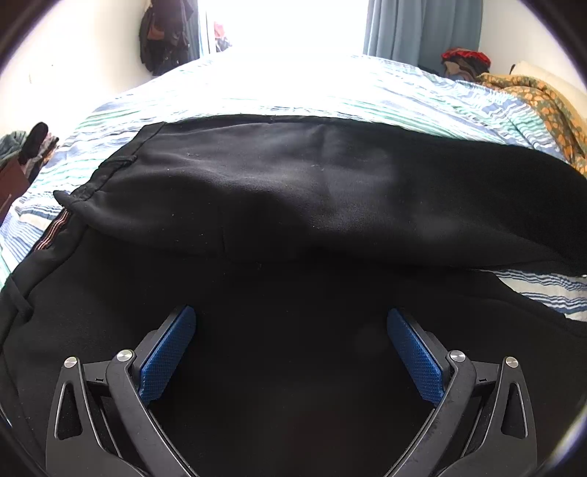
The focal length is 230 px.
What's the depth to the point at (408, 222)?
[A] 195 millimetres
[B] 117 millimetres
[B] 117 millimetres
does the camera sit more than 70 millimetres from the point at (207, 368)
[A] Yes
[B] No
[A] Yes
Checking: how far is the point at (306, 319) from my camera right now?
[A] 114 millimetres
[B] 54 millimetres
[C] 12 millimetres
[D] 25 millimetres
[A] 114 millimetres
Determine whether the point at (156, 201) is positioned at a distance of less than 70 millimetres from the camera.
[A] Yes
[B] No
[B] No
The point at (230, 238) is how far from the point at (207, 368)?
[A] 74 millimetres
[B] 36 millimetres
[C] 149 millimetres
[D] 18 millimetres
[A] 74 millimetres
How far does the point at (319, 239) lie from the point of view of this shot?
[A] 67 millimetres
[B] 116 millimetres
[B] 116 millimetres
More than 60 millimetres between the camera and the point at (360, 223)?
[A] Yes
[B] No
[A] Yes
